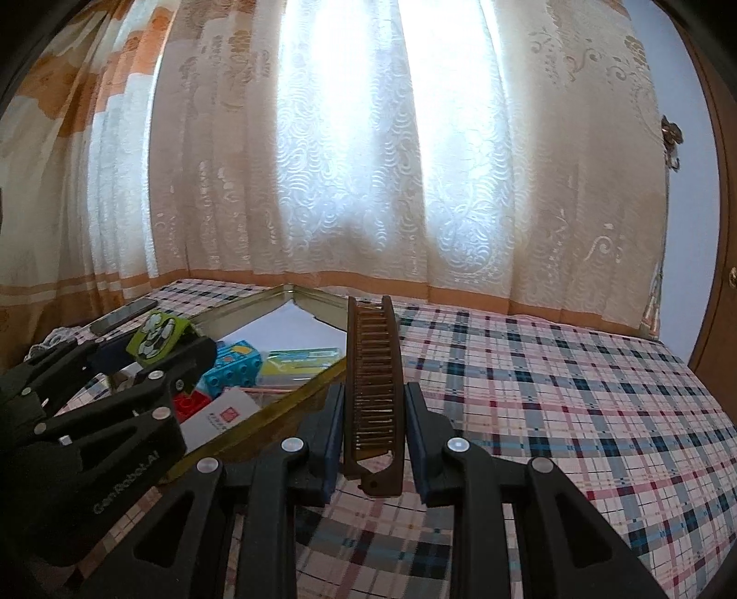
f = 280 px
The real-world width of the brown folding comb is close to 2.4 cm.
The picture puts the plaid cloth at a depth of 12.6 cm.
